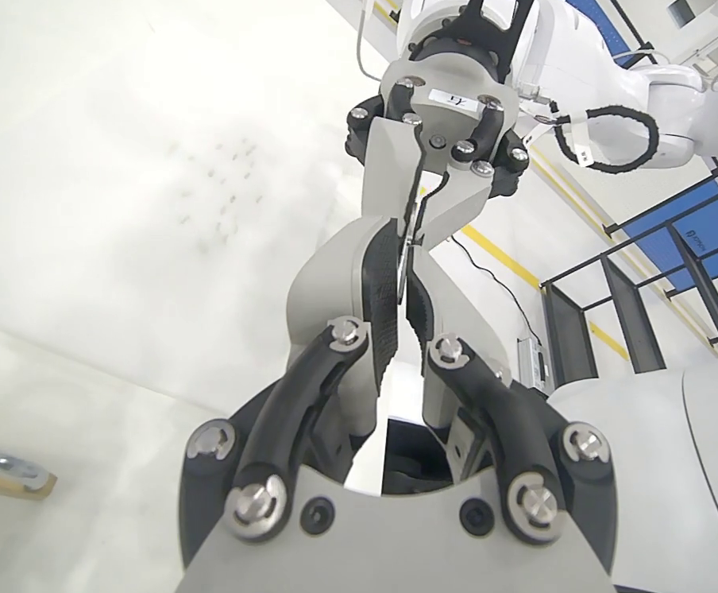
- Relative to the camera, is the spot at x=303, y=215 farther off than the spot at x=196, y=374? (yes/no)
- yes
- depth check: the spot at x=119, y=584 vs the spot at x=70, y=156, which is farther
- the spot at x=70, y=156
- Depth of the spot at x=559, y=288 from the viewer, in millimetres?
- approximately 2427 millimetres
- What's the z-distance of the spot at x=24, y=281 from the camera, in millimetres?
- approximately 202 millimetres
